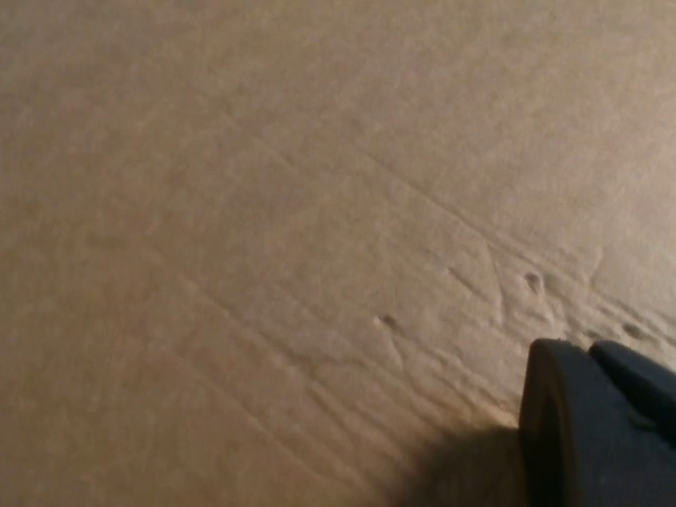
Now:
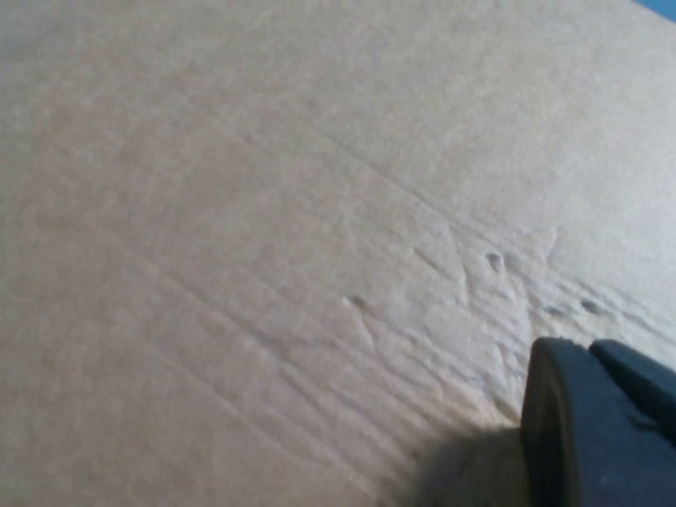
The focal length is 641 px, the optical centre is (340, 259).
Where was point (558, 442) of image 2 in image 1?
on the gripper
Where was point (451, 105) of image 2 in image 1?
[498, 121]
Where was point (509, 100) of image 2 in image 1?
[559, 115]
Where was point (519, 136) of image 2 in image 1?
[567, 153]
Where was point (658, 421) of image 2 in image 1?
on the gripper
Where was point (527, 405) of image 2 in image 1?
on the gripper
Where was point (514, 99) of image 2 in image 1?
[565, 114]
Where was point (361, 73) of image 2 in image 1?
[407, 90]
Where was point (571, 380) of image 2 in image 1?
on the gripper
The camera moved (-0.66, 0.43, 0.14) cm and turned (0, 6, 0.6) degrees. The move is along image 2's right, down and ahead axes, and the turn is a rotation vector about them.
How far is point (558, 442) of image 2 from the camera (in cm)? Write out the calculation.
Same point in image 1: it moves with the camera, so can't triangulate
Depth ~ 7.8 cm
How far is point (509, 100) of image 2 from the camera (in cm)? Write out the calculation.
Same point in image 1: (559, 115)
Lens distortion: small
Corrected for the turn = (559, 115) rotated by (0, -6, -0.6) degrees = (485, 117)
Shift in x = 485 - 509 = -24 px
Pixels from centre = 485 - 340 = 145 px
Depth = (focal length * move right - pixels from centre * move ahead) / shift = (641 * (-0.66) - 145 * 0.14) / (-24) = (-423.06 - 20.3) / (-24) = -443.36 / (-24) = 18.5 cm
